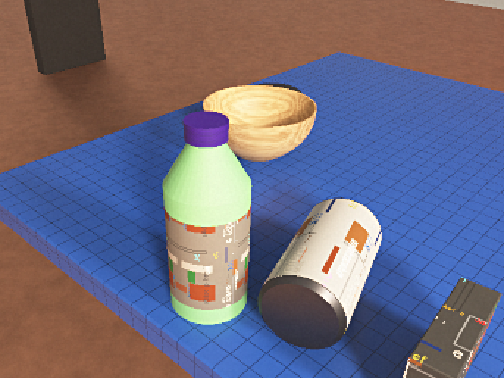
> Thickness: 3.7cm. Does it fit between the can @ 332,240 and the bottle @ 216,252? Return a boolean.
false
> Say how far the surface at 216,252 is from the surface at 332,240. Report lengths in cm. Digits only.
8.8
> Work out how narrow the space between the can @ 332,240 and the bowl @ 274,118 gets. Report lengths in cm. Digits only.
14.2
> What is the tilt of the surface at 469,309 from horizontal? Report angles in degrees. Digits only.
0
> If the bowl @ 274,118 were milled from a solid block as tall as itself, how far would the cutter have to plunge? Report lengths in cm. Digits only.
6.0
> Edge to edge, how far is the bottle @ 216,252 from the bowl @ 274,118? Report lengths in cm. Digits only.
17.6
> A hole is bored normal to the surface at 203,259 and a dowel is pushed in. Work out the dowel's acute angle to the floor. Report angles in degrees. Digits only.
0
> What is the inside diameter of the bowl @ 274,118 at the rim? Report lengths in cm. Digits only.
13.2
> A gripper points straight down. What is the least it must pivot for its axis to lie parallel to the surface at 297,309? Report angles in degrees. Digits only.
0
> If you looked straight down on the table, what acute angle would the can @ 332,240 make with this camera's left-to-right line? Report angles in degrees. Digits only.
67
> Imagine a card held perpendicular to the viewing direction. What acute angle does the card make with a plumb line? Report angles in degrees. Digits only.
30
